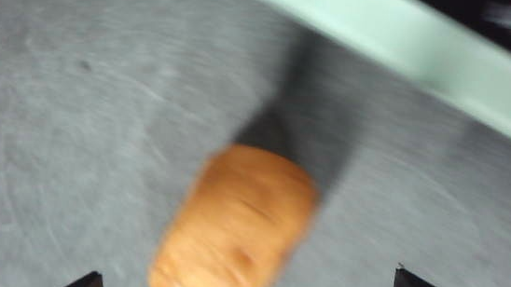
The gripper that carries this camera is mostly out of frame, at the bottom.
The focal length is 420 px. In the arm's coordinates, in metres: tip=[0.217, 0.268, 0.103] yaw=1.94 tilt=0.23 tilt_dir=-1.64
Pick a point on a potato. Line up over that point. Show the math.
Potato: pixel (232, 239)
Going straight down, the gripper lands at: (267, 243)
Offset right in the picture ≈ -0.014 m
Offset up in the picture ≈ 0.001 m
Picture right, in the arm's axes = (cos(yaw), sin(yaw)) = (cos(1.94), sin(1.94)) = (-0.361, 0.933)
Picture up, in the arm's axes = (-sin(yaw), cos(yaw)) = (-0.933, -0.361)
Move = offset right · picture right + offset up · picture up = -0.014 · (-0.361, 0.933) + 0.001 · (-0.933, -0.361) = (0.004, -0.013) m
Target = tip + move = (0.217, 0.268) + (0.004, -0.013) = (0.221, 0.255) m
Distance to move = √(0.004² + (-0.013)²) = 0.014 m
Lined up before moving (within 0.02 m)? 0.014 < 0.02, so yes
